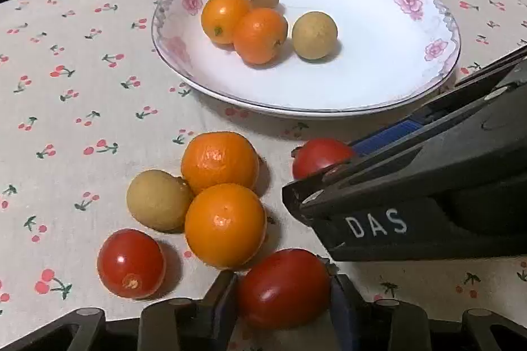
The physical width of the orange at (224,219) comes out to 0.032 metres.
The flowered plate at (400,41) lies at roughly 0.260 metres from the camera.
The Euclidean distance from the small tan fruit at (158,199) to the flowered plate at (400,41) measures 0.186 metres.
In this image, the depth of the small tan fruit at (158,199) is roughly 0.170 metres.
